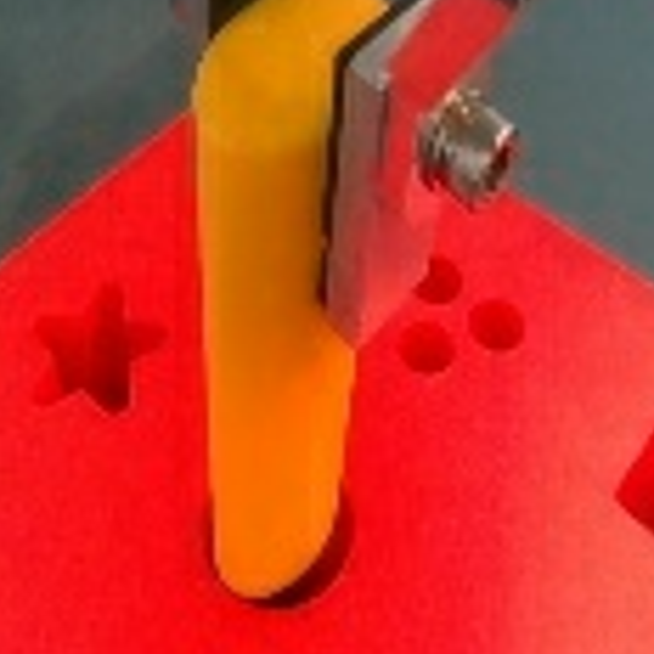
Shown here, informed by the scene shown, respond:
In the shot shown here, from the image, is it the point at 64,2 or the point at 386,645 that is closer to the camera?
the point at 386,645

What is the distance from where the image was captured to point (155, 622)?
191mm

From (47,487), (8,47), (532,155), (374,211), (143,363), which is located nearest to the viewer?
(374,211)

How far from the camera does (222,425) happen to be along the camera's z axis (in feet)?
0.539

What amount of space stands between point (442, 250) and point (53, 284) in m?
0.111

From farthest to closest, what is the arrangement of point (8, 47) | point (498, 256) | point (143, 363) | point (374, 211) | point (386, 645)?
point (8, 47)
point (498, 256)
point (143, 363)
point (386, 645)
point (374, 211)

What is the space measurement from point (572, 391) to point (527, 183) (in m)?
0.137

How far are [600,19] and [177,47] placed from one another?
0.196m

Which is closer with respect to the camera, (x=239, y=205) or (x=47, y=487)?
(x=239, y=205)

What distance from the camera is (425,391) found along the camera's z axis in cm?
22.7

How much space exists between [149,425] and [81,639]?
0.047 m

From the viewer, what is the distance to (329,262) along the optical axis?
0.431 feet

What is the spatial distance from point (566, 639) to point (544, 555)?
16 mm

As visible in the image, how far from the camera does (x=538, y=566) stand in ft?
0.658

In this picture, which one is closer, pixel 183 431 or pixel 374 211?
pixel 374 211

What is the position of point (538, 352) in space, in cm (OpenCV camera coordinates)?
(5.4, 0.5, 23.5)

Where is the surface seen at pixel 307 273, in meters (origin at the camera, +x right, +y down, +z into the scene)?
(-0.003, -0.006, 0.136)

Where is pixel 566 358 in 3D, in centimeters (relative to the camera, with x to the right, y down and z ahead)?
(6.1, 0.6, 23.5)

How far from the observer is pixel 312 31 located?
0.133m

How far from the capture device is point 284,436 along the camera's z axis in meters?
0.159

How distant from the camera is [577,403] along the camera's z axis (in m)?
0.226

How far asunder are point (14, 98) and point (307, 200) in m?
0.216

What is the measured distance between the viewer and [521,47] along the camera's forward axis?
40.4 cm
